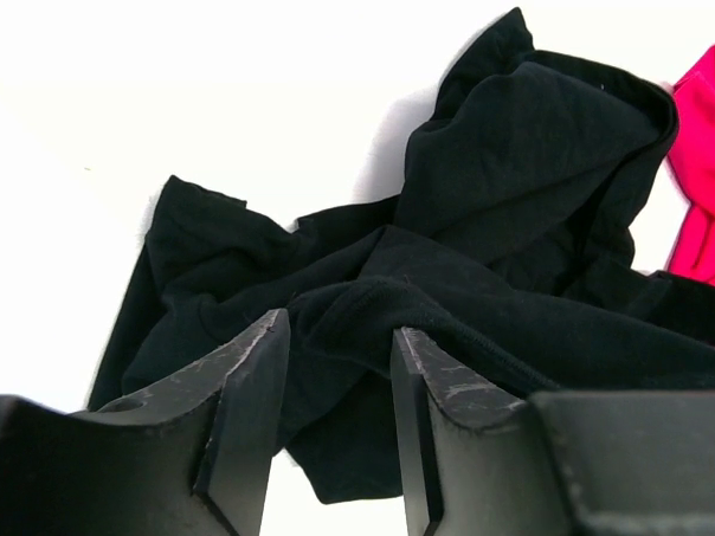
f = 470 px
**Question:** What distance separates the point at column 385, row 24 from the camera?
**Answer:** roughly 10.5 inches

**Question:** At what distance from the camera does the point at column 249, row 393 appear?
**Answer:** roughly 3.8 inches

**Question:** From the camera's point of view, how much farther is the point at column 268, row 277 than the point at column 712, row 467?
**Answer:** roughly 8.0 inches

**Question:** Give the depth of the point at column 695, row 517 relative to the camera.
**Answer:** roughly 1.1 inches

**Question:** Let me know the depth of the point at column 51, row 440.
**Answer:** roughly 1.6 inches

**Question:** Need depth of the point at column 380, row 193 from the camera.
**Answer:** roughly 11.1 inches

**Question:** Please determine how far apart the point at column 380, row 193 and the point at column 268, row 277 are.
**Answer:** roughly 3.6 inches

